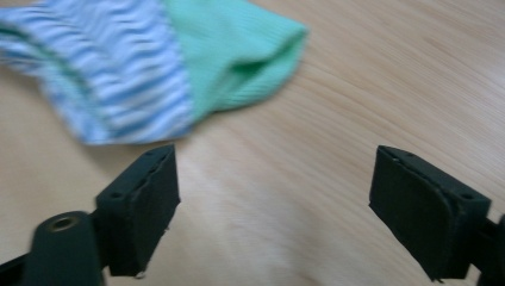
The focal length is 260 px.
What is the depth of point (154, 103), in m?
0.141
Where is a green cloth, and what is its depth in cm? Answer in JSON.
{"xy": [242, 42], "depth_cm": 16.7}
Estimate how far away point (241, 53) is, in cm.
16.2
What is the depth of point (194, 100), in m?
0.150
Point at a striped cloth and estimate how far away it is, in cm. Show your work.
Pixel: (97, 47)
Opposite edges: (22, 72), (186, 72)
Apparent size = 186 - 22 = 164 px
True size ≈ 10.1 cm
Depth = focal length × true size / apparent size = 260 × 10.1 / 164 = 16.0 cm
